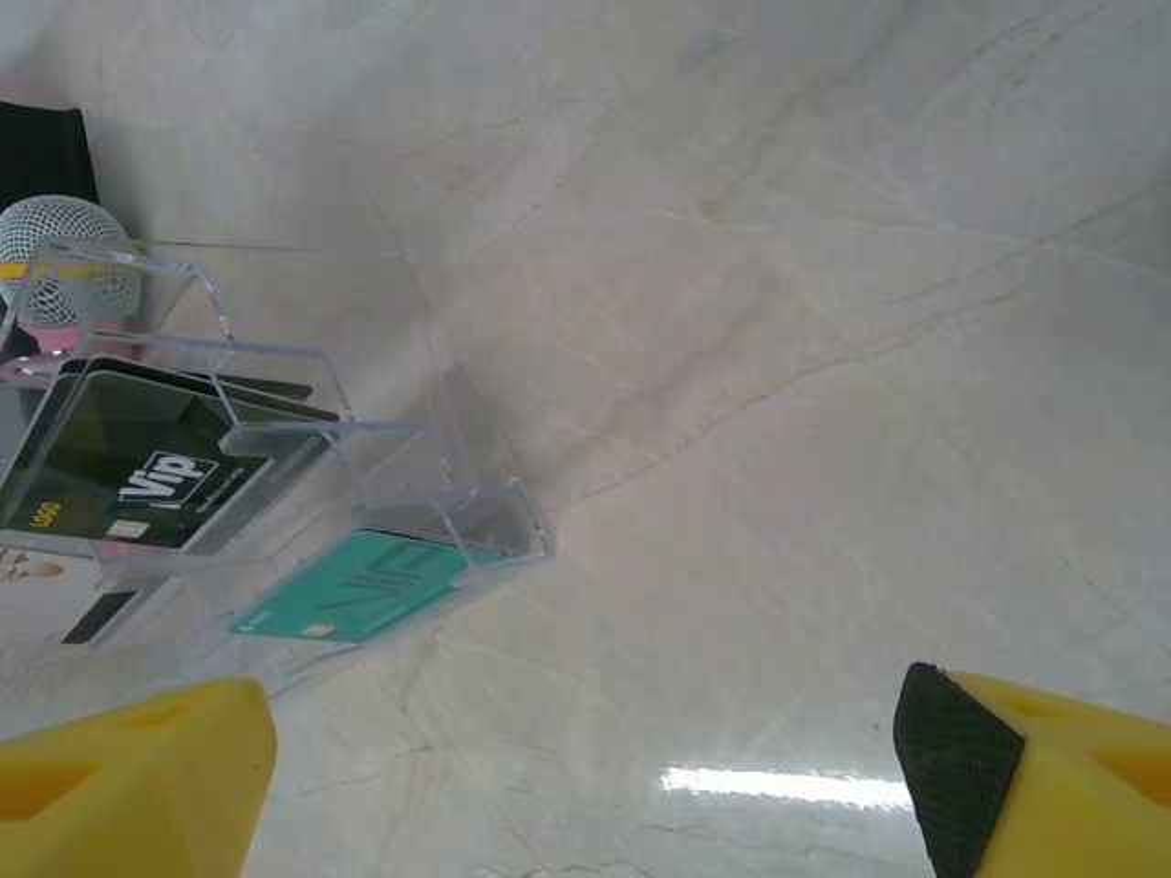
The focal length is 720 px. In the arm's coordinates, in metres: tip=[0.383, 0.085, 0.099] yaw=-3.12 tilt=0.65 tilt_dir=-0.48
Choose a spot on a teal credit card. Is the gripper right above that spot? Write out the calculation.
Teal credit card: at (376, 577)
Spot straight below the gripper: (800, 539)
Error right in the picture ≈ -0.110 m
Error up in the picture ≈ -0.021 m
Picture right, in the arm's axes = (cos(yaw), sin(yaw)) = (cos(-3.12), sin(-3.12)) = (-1.000, -0.022)
Picture up, in the arm's axes = (-sin(yaw), cos(yaw)) = (0.022, -1.000)
Move = error right * picture right + error up * picture up = -0.110 * (-1.000, -0.022) + (-0.021) * (0.022, -1.000) = (0.110, 0.023) m
Target = tip + move = (0.383, 0.085) + (0.110, 0.023) = (0.493, 0.108) m
Length of the move = sqrt(0.110^2 + 0.023^2) = 0.112 m
Lined up (within 0.02 m)? 0.112 >= 0.02, so no
